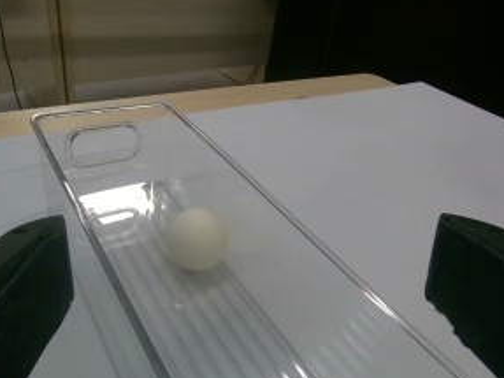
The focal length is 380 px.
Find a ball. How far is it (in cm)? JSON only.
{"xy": [195, 238], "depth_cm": 23.2}
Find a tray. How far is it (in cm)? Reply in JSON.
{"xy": [331, 259], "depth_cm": 18.1}
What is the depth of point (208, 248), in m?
0.23
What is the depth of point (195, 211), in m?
0.24
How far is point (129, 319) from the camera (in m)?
0.14
